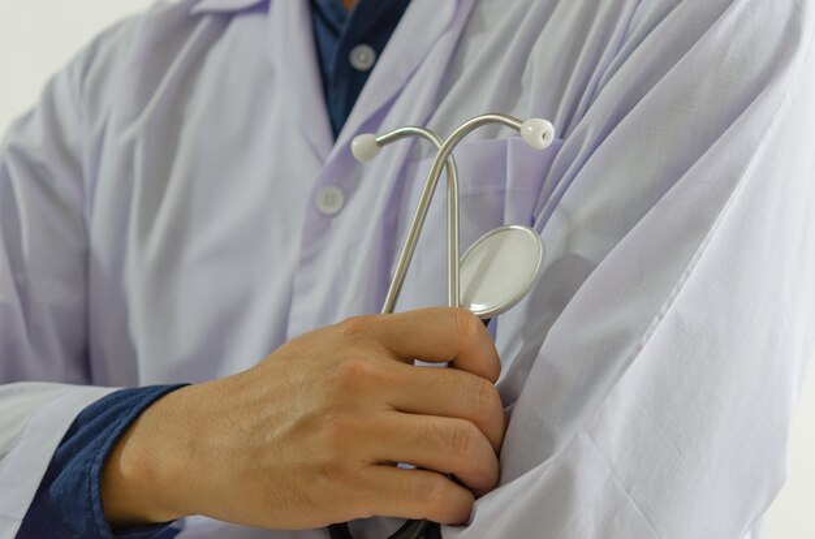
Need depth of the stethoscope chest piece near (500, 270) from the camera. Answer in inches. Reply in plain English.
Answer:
The camera is separated from the stethoscope chest piece near (500, 270) by 29.1 inches.
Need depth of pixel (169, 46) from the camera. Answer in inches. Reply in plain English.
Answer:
The camera is separated from pixel (169, 46) by 39.1 inches.
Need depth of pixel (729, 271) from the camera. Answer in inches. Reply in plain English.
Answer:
The camera is separated from pixel (729, 271) by 27.9 inches.
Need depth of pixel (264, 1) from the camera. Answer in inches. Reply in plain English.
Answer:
The camera is separated from pixel (264, 1) by 38.6 inches.
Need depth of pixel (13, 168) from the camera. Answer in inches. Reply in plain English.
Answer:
The camera is separated from pixel (13, 168) by 38.0 inches.
